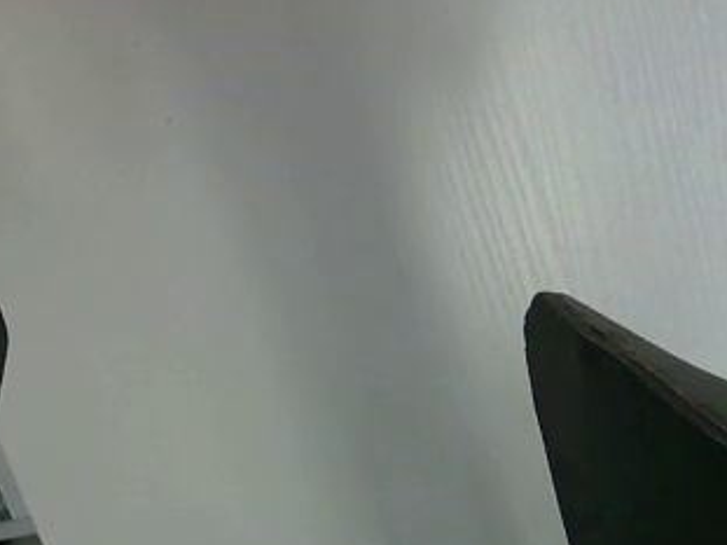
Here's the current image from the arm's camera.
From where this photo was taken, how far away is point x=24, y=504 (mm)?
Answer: 464 millimetres
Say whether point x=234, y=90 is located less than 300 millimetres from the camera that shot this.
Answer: no
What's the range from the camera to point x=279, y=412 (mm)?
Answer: 419 millimetres
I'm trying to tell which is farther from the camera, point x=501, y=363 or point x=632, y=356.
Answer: point x=501, y=363
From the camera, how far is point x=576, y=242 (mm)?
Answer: 385 millimetres
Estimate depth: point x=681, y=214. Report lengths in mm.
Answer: 379 millimetres
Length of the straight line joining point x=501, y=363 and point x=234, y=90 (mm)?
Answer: 163 millimetres
